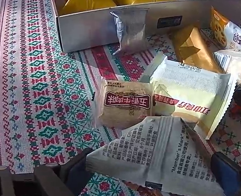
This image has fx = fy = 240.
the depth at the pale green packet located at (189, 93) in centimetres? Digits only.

18.4

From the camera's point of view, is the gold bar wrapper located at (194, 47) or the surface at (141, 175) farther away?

gold bar wrapper located at (194, 47)

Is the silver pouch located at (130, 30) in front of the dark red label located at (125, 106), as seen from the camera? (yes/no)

no

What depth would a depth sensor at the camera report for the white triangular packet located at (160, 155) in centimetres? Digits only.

12.2

